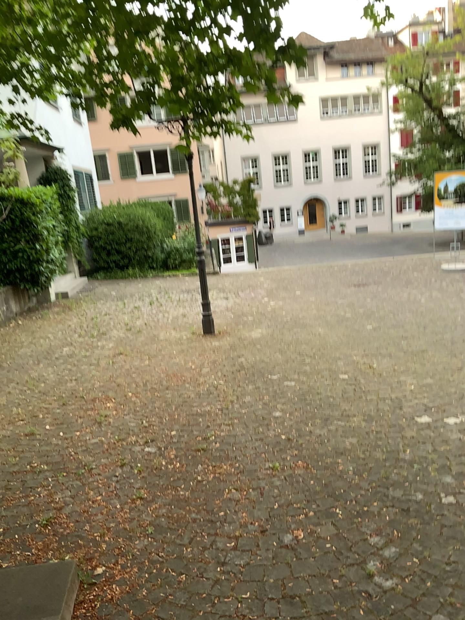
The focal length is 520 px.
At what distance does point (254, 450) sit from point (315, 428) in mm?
530

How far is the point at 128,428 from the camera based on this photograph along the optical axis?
13.3 ft

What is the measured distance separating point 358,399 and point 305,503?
1653 millimetres

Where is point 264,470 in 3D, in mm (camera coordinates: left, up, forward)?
(-190, -1003, 3203)

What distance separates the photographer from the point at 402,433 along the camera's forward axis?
352cm

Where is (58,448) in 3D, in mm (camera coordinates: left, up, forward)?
(1290, -1030, 3799)

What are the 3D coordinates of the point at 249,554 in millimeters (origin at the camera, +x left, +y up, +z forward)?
(-74, -1144, 2395)

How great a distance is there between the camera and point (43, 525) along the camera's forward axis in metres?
2.81

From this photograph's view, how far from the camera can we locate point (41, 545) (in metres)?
2.64

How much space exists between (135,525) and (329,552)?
3.34ft

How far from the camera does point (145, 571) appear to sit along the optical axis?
2.34m

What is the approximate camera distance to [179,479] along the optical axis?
3166mm

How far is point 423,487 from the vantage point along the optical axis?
282cm

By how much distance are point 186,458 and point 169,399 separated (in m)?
1.24

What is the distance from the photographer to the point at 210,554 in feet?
7.94

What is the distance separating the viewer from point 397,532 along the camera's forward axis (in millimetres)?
2449
